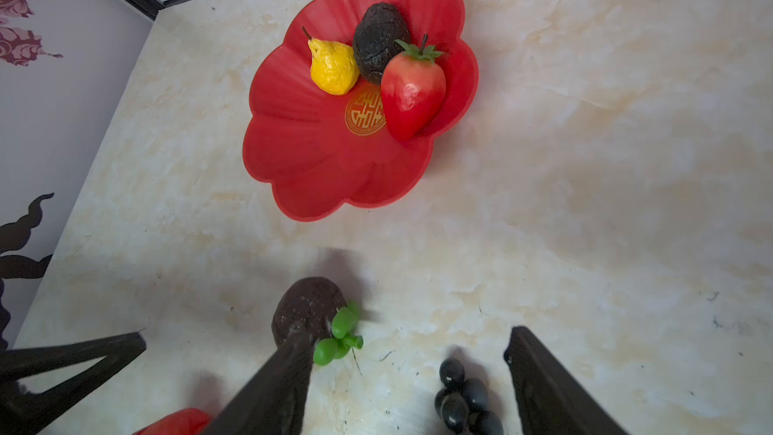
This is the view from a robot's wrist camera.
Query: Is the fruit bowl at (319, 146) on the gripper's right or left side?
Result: That's left.
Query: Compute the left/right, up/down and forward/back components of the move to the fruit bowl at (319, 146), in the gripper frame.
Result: Move the gripper 10.5cm left, 3.1cm down and 25.2cm forward.
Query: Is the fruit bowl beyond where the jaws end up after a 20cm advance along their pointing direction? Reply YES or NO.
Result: YES
